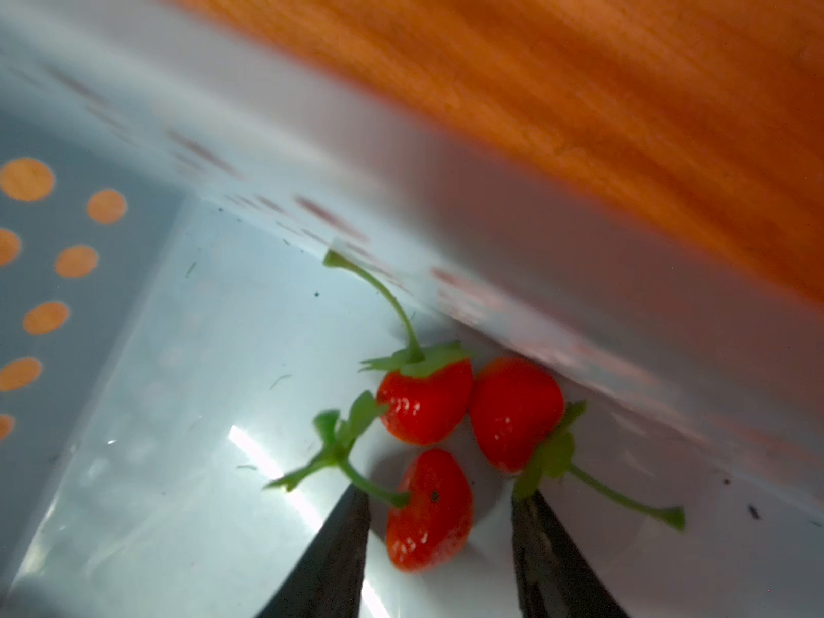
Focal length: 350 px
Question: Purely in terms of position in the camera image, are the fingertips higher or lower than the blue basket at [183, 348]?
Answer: lower

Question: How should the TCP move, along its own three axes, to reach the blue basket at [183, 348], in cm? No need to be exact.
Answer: 8 cm left, then 3 cm up, then 3 cm forward

